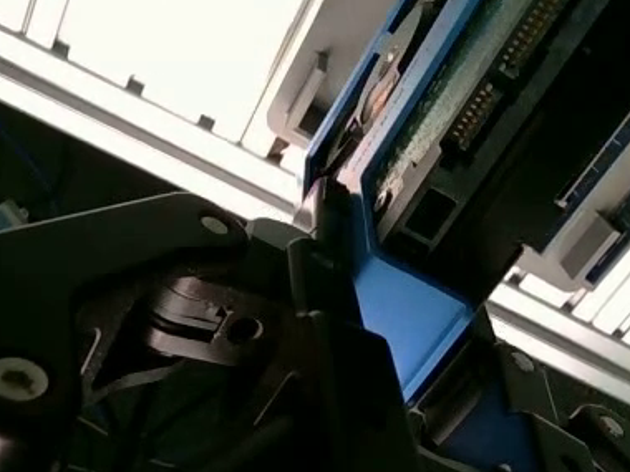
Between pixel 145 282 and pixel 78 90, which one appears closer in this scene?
pixel 145 282

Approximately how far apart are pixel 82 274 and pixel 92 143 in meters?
0.292

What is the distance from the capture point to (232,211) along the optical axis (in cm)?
37.4

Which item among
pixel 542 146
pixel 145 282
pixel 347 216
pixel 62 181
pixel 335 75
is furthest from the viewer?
pixel 62 181

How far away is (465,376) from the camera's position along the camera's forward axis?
0.129 metres

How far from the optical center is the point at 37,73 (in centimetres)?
34.6

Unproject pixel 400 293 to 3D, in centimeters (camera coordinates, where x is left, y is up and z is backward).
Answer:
(-1.6, -1.1, -12.5)

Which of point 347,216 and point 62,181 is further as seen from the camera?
point 62,181

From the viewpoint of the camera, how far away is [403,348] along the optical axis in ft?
0.426

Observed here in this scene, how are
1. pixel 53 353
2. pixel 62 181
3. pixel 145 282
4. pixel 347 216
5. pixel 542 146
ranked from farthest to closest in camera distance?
pixel 62 181
pixel 347 216
pixel 542 146
pixel 145 282
pixel 53 353

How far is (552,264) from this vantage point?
0.371m

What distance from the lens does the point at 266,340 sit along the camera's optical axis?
0.112 m

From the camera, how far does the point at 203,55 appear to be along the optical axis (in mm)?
341

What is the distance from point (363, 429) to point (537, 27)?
0.079 m

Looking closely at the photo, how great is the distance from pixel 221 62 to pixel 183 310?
10.16 inches

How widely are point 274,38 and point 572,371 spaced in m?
0.275

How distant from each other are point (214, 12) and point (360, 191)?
0.214 metres

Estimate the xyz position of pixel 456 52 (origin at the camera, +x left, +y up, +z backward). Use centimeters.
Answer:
(-3.1, 4.0, -14.8)

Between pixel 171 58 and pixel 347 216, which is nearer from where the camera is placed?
pixel 347 216

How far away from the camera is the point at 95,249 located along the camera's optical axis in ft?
0.302

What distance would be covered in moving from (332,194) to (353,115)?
0.074 metres

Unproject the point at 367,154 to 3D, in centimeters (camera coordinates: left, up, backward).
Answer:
(-1.3, 2.0, -16.9)

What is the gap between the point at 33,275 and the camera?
0.270ft
